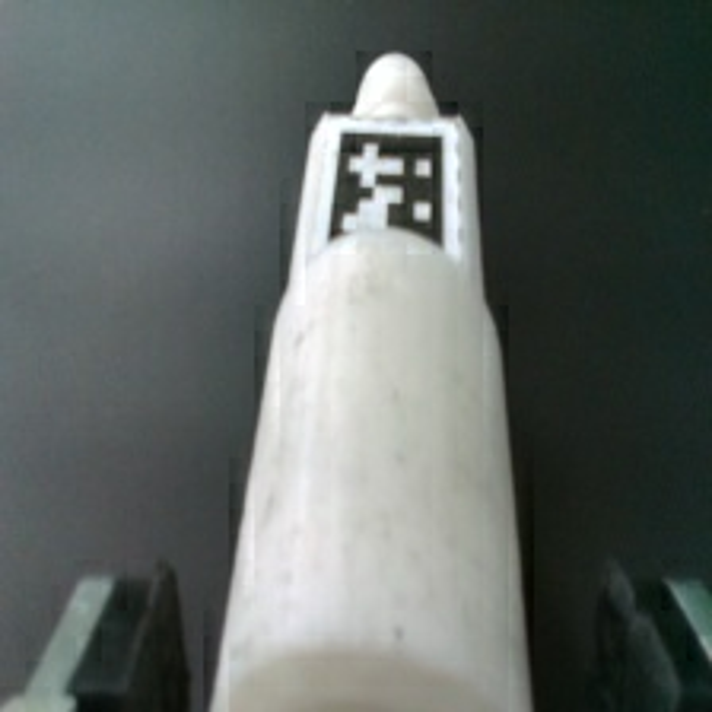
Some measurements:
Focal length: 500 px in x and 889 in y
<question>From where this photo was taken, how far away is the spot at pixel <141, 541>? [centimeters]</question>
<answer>about 11.3 centimeters</answer>
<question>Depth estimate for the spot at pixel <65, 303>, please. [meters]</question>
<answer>about 0.136 meters</answer>
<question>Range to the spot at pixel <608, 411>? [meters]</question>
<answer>about 0.120 meters</answer>
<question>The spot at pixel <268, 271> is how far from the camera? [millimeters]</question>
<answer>about 137 millimeters</answer>
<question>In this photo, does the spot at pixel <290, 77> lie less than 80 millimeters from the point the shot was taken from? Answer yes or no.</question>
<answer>no</answer>
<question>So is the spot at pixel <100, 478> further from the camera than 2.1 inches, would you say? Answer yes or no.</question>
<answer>yes</answer>
